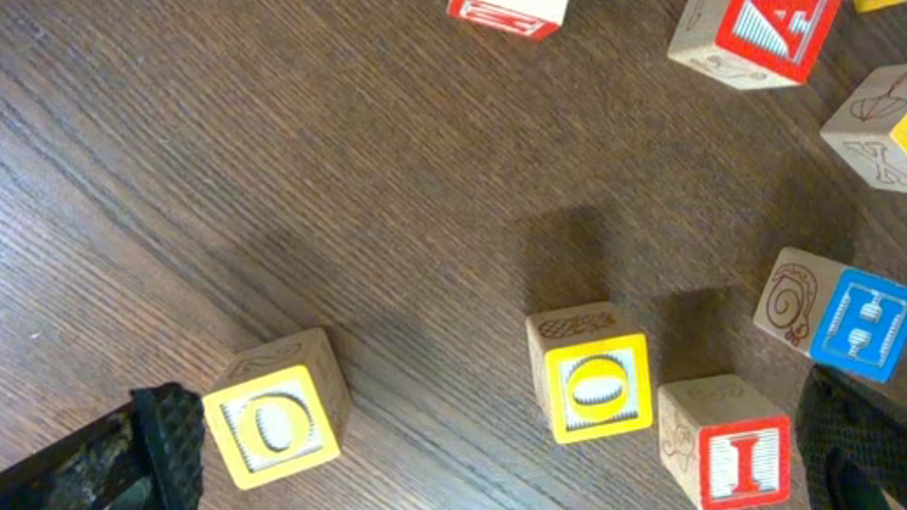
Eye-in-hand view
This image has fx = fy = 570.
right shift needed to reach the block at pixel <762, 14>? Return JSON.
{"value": true}
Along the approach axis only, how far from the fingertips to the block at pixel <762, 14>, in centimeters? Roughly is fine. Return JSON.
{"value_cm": 10}
